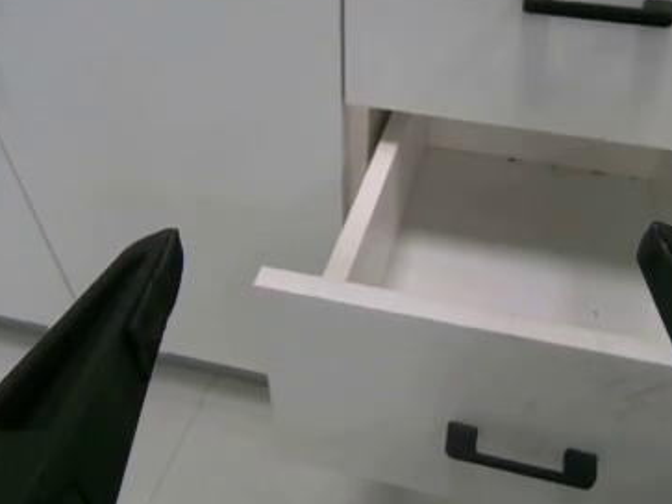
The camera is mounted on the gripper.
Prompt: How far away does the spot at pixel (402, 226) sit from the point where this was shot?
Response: 26.1 inches.

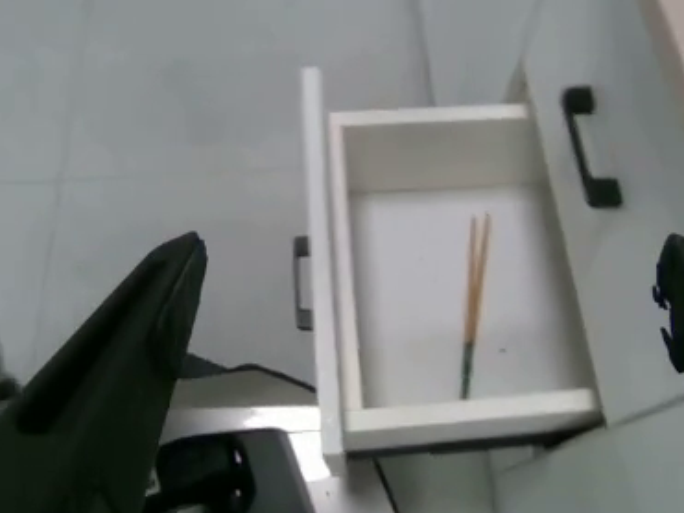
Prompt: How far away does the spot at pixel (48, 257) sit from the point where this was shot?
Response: 45.9 inches.

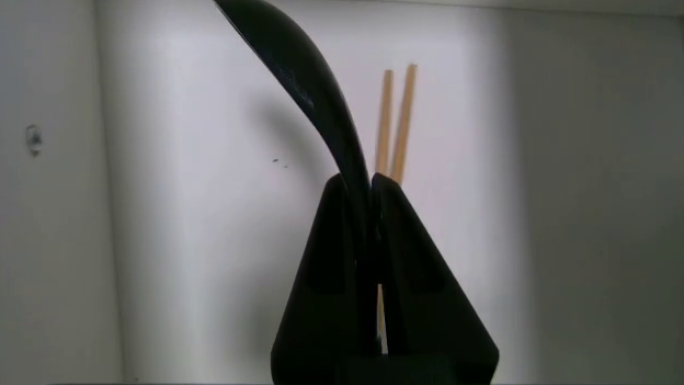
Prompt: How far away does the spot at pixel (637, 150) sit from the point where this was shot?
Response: 10.0 inches.

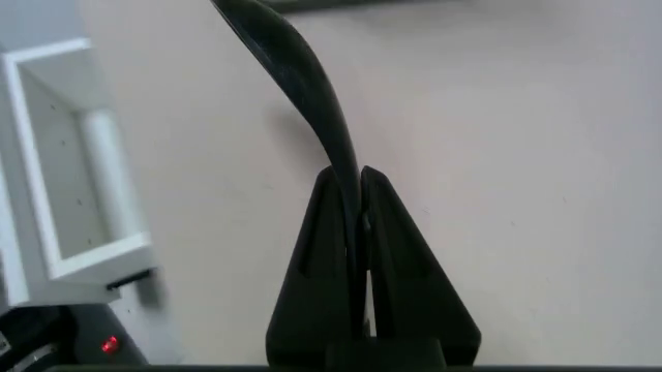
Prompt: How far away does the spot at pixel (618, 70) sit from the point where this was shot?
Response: 9.3 inches.

